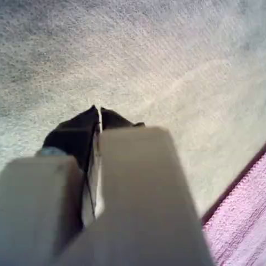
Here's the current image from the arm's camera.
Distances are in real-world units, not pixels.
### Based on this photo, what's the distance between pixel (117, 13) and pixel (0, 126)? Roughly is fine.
~5 centimeters

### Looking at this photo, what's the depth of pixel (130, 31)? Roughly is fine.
~9 centimeters

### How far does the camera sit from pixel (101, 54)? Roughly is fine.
~9 centimeters

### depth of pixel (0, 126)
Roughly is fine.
~8 centimeters

